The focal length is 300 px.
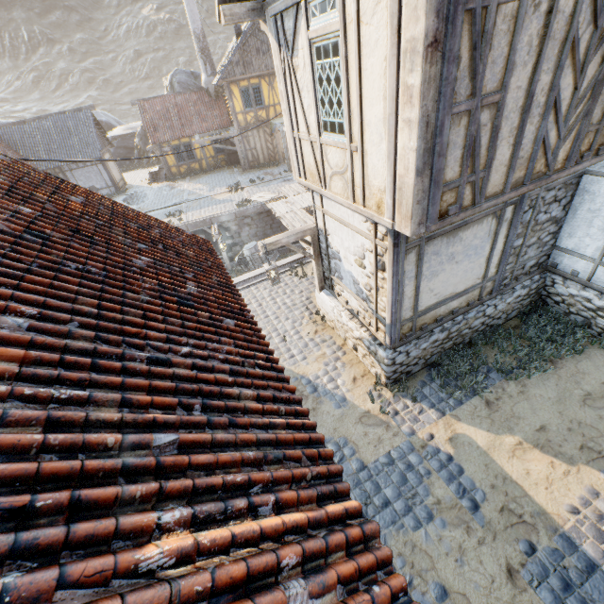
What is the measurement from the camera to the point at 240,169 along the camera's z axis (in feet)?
82.9

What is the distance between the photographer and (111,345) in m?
2.83

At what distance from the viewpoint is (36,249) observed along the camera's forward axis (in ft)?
11.3

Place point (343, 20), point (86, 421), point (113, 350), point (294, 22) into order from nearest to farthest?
point (86, 421) < point (113, 350) < point (343, 20) < point (294, 22)

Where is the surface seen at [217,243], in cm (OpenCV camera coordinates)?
(-513, -353, 1836)

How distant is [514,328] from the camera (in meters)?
7.79

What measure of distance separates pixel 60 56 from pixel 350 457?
109 metres

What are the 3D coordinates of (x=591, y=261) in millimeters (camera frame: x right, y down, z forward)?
(6596, -915, 6887)

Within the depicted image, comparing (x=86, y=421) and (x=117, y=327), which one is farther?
(x=117, y=327)

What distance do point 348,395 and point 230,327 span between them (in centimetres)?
391

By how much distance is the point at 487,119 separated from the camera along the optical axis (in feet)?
12.4

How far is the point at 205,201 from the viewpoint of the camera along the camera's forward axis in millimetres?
20062

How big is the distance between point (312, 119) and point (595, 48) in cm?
395

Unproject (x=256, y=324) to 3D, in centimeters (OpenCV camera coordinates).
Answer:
(-75, 36, 493)

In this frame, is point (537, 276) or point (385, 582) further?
point (537, 276)

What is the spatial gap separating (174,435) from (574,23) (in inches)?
242

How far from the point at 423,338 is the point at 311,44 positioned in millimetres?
5794

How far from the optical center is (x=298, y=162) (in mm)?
6688

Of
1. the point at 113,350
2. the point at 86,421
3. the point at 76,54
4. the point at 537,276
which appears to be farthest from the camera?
the point at 76,54

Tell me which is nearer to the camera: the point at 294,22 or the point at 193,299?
the point at 193,299

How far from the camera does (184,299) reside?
4.35 meters

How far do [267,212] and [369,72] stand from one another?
49.2 feet

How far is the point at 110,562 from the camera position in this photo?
1496 millimetres
